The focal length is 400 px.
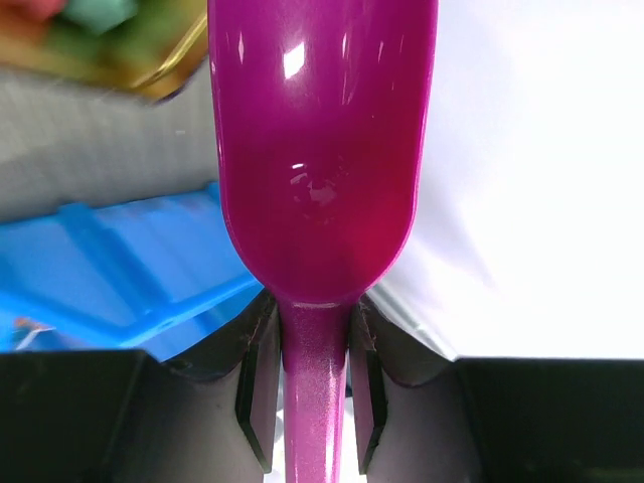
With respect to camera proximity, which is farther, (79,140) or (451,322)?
(451,322)

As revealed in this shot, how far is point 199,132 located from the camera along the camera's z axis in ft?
1.02

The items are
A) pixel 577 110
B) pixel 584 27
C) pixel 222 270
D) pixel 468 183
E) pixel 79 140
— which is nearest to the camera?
pixel 79 140

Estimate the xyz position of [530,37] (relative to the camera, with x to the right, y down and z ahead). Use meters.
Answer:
(0.210, -0.207, 0.396)

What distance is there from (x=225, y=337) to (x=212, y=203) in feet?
0.96

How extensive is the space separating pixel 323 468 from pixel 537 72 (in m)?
0.43

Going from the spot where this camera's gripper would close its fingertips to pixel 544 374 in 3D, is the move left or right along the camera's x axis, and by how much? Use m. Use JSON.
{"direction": "right", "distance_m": 0.021}

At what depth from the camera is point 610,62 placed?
0.36 meters

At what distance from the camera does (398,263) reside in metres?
0.73

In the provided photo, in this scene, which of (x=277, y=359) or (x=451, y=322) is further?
(x=451, y=322)

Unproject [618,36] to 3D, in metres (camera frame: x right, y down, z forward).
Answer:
(0.265, -0.184, 0.351)

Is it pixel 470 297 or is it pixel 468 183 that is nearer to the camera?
pixel 468 183

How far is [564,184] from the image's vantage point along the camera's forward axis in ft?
1.49

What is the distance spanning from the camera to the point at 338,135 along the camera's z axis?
10.1 centimetres

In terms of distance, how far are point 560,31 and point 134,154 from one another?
0.40 meters

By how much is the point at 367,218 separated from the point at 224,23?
0.196ft

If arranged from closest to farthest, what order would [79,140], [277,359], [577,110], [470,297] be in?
1. [277,359]
2. [79,140]
3. [577,110]
4. [470,297]

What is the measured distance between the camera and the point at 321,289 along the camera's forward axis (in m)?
0.12

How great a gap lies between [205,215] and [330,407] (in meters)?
0.25

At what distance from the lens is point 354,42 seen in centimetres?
9.2

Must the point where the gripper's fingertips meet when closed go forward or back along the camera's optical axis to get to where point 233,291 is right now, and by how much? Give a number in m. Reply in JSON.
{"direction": "forward", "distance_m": 0.142}

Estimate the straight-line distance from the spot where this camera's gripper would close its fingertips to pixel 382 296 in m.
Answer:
0.48

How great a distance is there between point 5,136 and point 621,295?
23.92 inches

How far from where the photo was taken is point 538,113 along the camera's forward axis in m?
0.43

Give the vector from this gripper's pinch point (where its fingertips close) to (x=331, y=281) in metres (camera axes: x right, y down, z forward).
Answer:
(0.005, -0.006, -0.035)

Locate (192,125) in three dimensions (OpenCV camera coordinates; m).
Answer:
(-0.100, -0.088, 0.300)

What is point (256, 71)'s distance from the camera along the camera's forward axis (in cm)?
9.5
